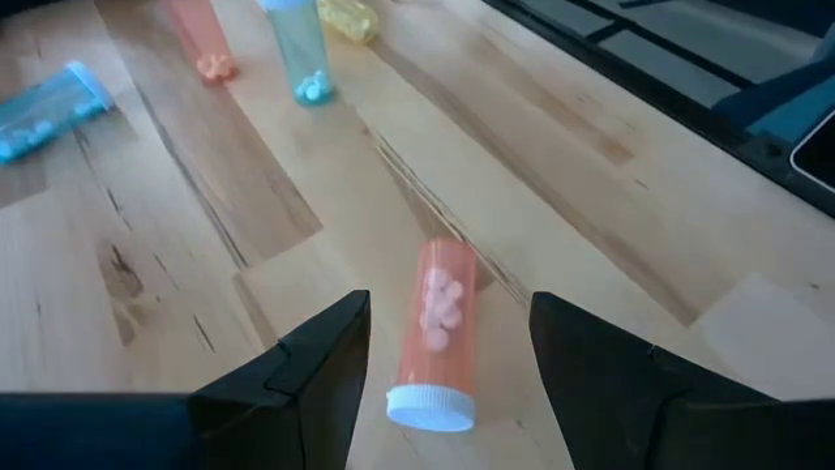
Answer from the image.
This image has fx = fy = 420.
**Question:** Does the hand's line of travel pass the pink medicine bottle at 431,396 at a distance of 0.02 m or less?
**Answer:** no

**Question:** How far does the hand need to go straight ahead to be even with the yellow bottle at 358,24 (m)? Leave out the unit.
**Answer:** 0.201

**Question:** Is the yellow bottle at 358,24 left or right of the robot hand?
**Answer:** left

